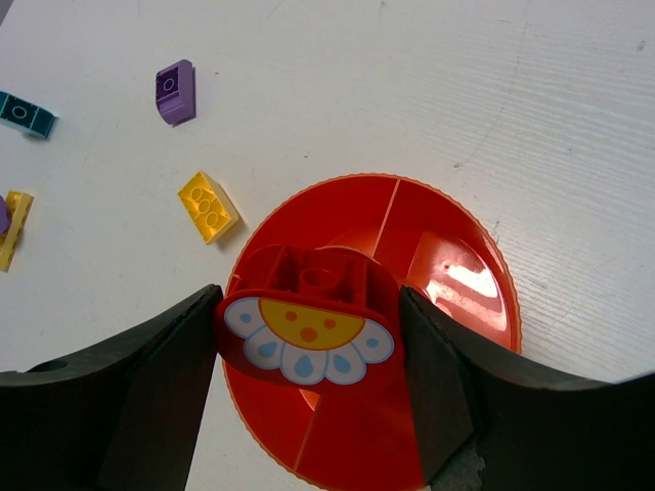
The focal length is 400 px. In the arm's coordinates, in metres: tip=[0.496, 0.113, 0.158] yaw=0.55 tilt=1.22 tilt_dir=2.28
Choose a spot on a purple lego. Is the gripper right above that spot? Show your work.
Purple lego: at (176, 81)
Spot straight below the gripper: (310, 296)
Error right in the picture ≈ -0.208 m
Error up in the picture ≈ 0.251 m
Picture right, in the arm's axes = (cos(yaw), sin(yaw)) = (cos(0.55), sin(0.55)) = (0.853, 0.523)
Picture up, in the arm's axes = (-sin(yaw), cos(yaw)) = (-0.523, 0.853)
Move = error right * picture right + error up * picture up = -0.208 * (0.853, 0.523) + 0.251 * (-0.523, 0.853) = (-0.309, 0.105) m
Goal = tip + move = (0.496, 0.113) + (-0.309, 0.105) = (0.187, 0.218) m
Length of the move = sqrt((-0.309)^2 + 0.105^2) = 0.326 m
Lined up (within 0.02 m)? 0.326 >= 0.02, so no
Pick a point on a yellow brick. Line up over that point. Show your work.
Yellow brick: at (212, 212)
Spot straight below the gripper: (310, 296)
Error right in the picture ≈ -0.150 m
Error up in the picture ≈ 0.101 m
Picture right, in the arm's axes = (cos(yaw), sin(yaw)) = (cos(0.55), sin(0.55)) = (0.853, 0.523)
Picture up, in the arm's axes = (-sin(yaw), cos(yaw)) = (-0.523, 0.853)
Move = error right * picture right + error up * picture up = -0.150 * (0.853, 0.523) + 0.101 * (-0.523, 0.853) = (-0.181, 0.008) m
Goal = tip + move = (0.496, 0.113) + (-0.181, 0.008) = (0.315, 0.121) m
Length of the move = sqrt((-0.181)^2 + 0.008^2) = 0.181 m
Lined up already (within 0.02 m)? 0.181 >= 0.02, so no
